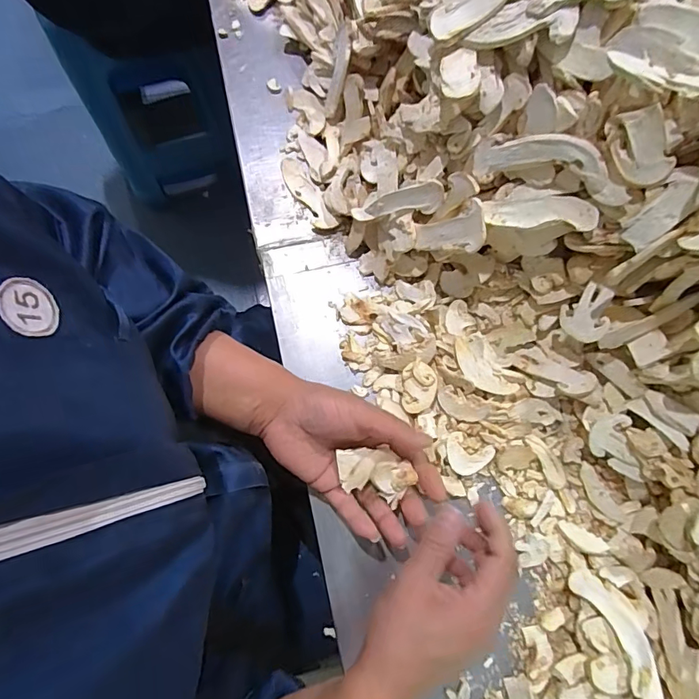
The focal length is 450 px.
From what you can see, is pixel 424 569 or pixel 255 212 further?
pixel 255 212

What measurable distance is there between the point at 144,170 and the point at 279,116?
856 mm

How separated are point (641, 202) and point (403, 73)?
245 mm

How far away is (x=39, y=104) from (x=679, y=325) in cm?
176.8

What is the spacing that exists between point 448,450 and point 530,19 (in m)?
0.339

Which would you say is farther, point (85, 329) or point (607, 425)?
point (607, 425)

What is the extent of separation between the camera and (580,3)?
0.315 meters

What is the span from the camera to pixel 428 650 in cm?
28.7

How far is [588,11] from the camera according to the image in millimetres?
317

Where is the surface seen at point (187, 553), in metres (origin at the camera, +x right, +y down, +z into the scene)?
(-0.087, 0.110, 0.243)

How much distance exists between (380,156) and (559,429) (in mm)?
304

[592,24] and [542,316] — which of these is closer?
[592,24]

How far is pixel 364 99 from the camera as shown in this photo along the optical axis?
45.6cm

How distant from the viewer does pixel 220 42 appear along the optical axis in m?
0.512

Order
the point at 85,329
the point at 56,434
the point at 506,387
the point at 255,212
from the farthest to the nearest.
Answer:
the point at 255,212 > the point at 506,387 > the point at 85,329 > the point at 56,434

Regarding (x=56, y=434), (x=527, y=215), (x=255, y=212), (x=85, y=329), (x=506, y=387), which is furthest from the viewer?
(x=255, y=212)

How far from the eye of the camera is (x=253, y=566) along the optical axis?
390 millimetres

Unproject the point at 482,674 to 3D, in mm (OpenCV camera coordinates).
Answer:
(113, 277, 386)

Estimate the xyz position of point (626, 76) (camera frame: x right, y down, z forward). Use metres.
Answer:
(0.179, -0.176, 0.292)

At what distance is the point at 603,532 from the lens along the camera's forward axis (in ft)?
1.317

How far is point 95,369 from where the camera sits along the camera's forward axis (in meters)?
0.246

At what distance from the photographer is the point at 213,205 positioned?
4.309 feet

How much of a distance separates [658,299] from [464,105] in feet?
0.712
